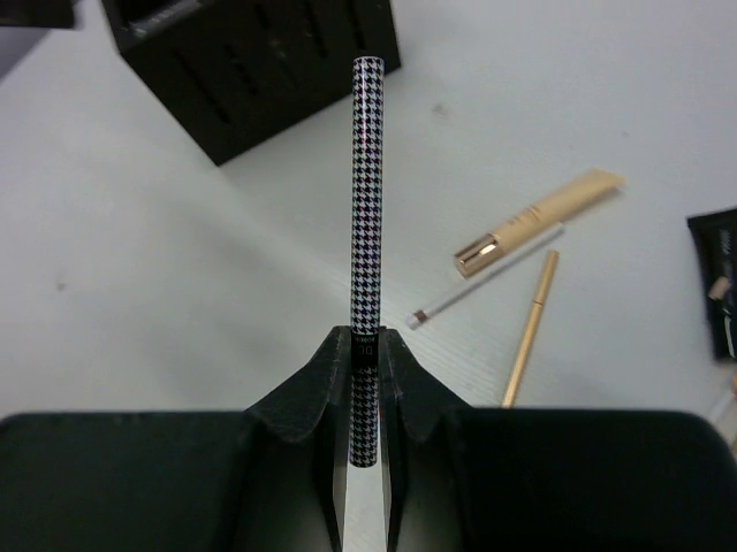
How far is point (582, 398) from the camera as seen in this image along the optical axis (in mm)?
272

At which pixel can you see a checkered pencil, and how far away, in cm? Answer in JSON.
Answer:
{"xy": [367, 184], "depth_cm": 13.9}

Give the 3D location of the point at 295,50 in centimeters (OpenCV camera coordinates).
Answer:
(-5.2, -16.9, 33.8)

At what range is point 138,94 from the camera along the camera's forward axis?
1.507ft

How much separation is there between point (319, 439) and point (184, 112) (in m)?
0.333

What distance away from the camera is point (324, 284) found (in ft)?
1.105

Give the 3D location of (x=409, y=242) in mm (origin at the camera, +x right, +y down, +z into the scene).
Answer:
(33, -24, 335)

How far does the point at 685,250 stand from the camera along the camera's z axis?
0.957ft

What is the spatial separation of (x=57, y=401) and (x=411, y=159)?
0.335m

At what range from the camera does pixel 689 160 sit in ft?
1.028

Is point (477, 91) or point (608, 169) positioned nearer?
point (608, 169)

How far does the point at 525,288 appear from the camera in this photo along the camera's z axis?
0.304m

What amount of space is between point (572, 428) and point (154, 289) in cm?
38.2

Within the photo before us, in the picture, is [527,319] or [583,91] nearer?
[527,319]

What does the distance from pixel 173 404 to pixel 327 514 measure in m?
0.281

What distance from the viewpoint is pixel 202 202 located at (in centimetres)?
39.0

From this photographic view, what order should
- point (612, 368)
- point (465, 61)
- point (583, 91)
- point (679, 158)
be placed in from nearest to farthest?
point (612, 368) → point (679, 158) → point (583, 91) → point (465, 61)

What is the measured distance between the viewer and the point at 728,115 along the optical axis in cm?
32.0
